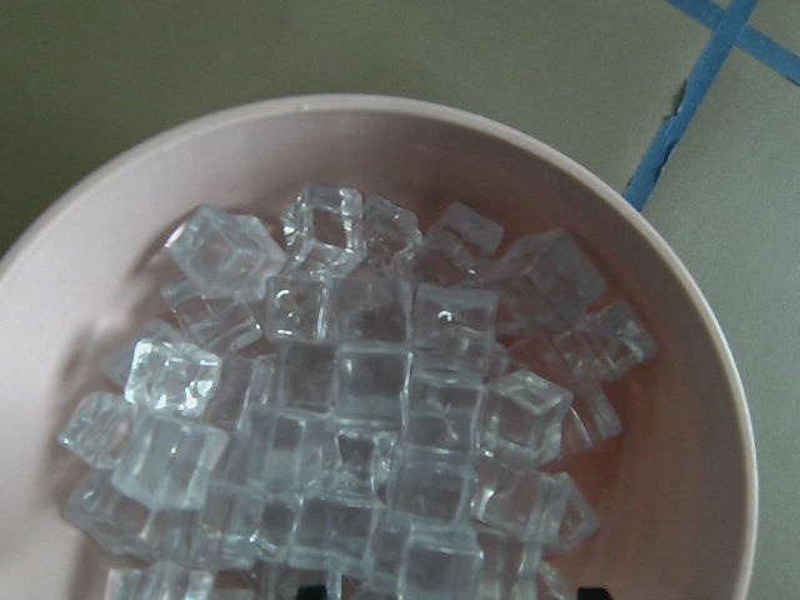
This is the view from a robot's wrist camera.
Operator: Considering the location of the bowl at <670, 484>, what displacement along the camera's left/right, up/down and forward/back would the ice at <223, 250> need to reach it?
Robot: 133 mm right, 69 mm down and 1 mm back.
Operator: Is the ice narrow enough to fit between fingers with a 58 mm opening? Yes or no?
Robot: Yes.
